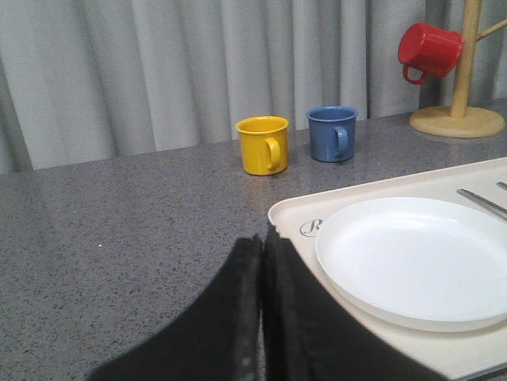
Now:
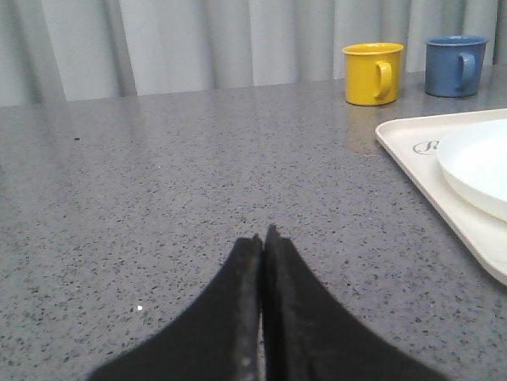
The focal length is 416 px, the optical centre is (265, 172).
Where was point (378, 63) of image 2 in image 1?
[267, 141]
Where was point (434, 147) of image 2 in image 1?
[317, 227]
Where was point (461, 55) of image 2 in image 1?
[336, 129]
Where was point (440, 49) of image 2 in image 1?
[319, 123]
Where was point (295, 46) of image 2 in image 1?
[193, 112]
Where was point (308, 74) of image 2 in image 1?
[208, 136]
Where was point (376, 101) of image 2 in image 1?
[269, 171]
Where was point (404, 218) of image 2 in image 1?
hidden
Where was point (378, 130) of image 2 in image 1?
[269, 214]
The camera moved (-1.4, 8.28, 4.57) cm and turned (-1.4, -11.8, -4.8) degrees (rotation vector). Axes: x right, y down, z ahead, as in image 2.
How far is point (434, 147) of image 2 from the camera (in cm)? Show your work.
In image 1: (317, 227)
Lens distortion: small
Corrected for the turn = (317, 227) rotated by (1.4, 11.8, 4.8) degrees = (403, 227)
Shift in y = 227 - 147 = 80 px
Pixels from centre = 227 - 172 = 55 px
Depth = (focal length · move down - pixels from centre · move ahead) / shift = (416 · 8.28 - 55 · 4.57) / 80 = (3444.48 - 251.35) / 80 = 3193.13 / 80 = 39.9 cm
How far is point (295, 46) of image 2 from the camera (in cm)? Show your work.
In image 1: (193, 112)
Lens distortion: small
Corrected for the turn = (193, 112) rotated by (1.4, 11.8, 4.8) degrees = (285, 100)
Shift in y = 100 - 46 = 54 px
Pixels from centre = 100 - 172 = -72 px
Depth = (focal length · move down - pixels from centre · move ahead) / shift = (416 · 8.28 - (-72) · 4.57) / 54 = (3444.48 - (-329.04)) / 54 = 3773.52 / 54 = 69.9 cm
